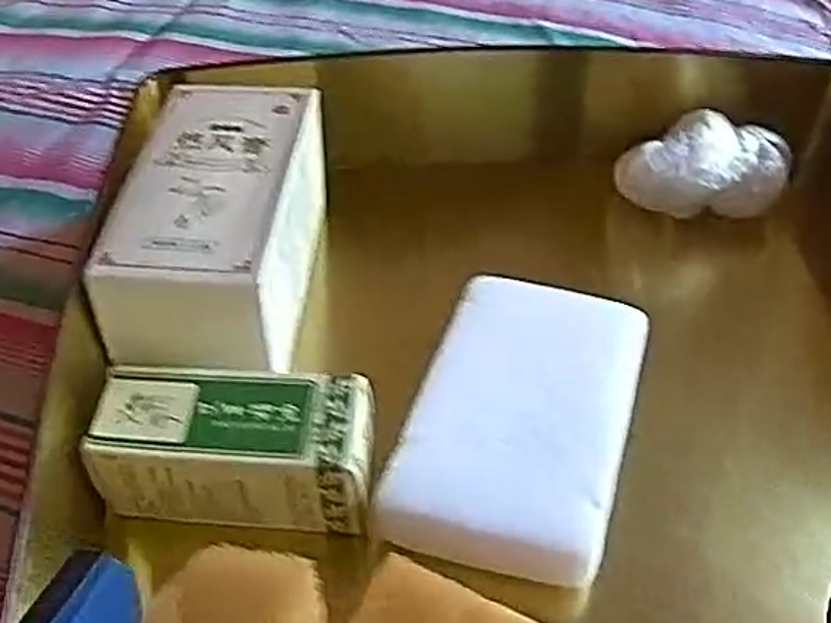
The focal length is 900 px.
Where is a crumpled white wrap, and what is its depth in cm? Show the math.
Position in the image: (704, 161)
Edges: (702, 109), (702, 214)
Size in pixels = 214 - 109 = 105 px
Physical size: about 3.8 cm
Distance from the camera = focal length * physical size / size in pixels = 900 * 3.8 / 105 = 32.6 cm
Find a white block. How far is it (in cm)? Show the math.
Position in the image: (518, 431)
Edges: (418, 390), (619, 477)
Size in pixels = sqrt((619 - 418)^2 + (477 - 390)^2) = 219 px
Physical size: about 5.8 cm
Distance from the camera = focal length * physical size / size in pixels = 900 * 5.8 / 219 = 23.8 cm
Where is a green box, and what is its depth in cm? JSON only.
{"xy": [232, 447], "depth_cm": 20.9}
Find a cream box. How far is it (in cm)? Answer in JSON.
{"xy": [213, 205], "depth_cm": 24.6}
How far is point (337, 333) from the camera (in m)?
0.28
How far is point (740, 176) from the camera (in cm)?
31.1
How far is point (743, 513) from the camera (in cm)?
24.4
